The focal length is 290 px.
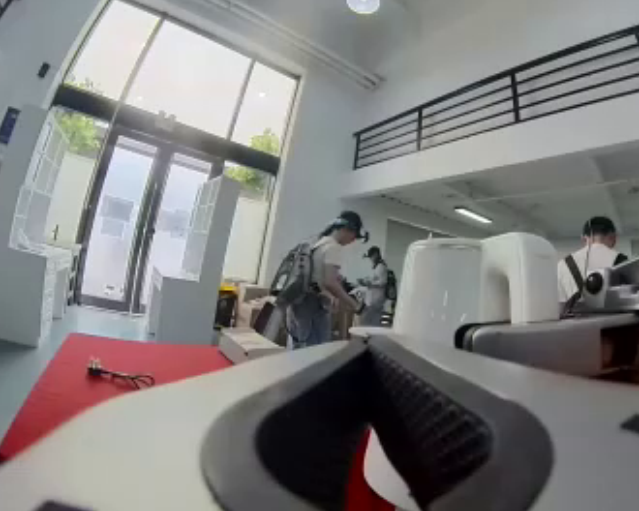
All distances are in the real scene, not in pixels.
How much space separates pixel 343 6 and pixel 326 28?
452 millimetres

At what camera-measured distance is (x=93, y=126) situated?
288.2 centimetres

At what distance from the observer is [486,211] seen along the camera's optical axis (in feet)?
14.464

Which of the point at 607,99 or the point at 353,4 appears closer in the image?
the point at 607,99

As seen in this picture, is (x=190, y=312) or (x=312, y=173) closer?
(x=190, y=312)

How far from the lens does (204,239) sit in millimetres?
2815

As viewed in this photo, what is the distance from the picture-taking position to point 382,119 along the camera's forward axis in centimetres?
415.1

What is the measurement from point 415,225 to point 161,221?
4.330 meters

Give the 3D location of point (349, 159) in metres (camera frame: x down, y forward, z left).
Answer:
(-1.579, 4.609, -0.485)

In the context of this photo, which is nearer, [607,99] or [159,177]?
[607,99]

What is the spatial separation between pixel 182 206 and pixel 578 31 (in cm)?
501.6

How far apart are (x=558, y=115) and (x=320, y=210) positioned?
3326mm

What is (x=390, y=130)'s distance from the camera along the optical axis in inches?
157.62

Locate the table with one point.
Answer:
(78,376)

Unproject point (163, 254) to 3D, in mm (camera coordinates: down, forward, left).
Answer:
(35, 3511, 1945)

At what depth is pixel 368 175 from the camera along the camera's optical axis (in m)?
4.216

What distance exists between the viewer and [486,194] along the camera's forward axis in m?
3.764

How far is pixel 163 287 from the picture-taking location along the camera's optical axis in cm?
250.6
